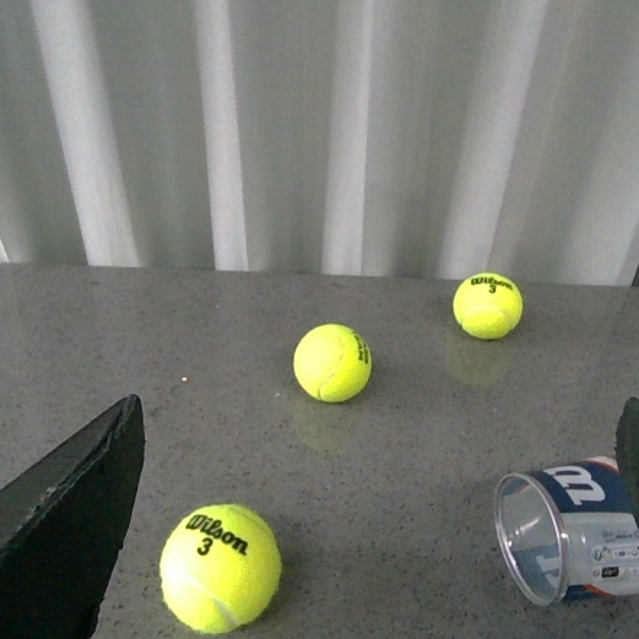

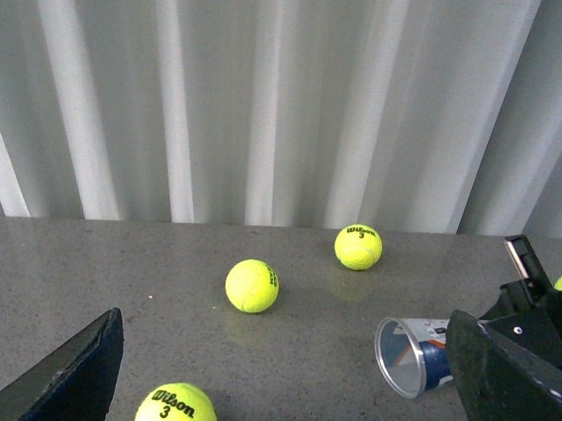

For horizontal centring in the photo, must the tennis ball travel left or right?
Right

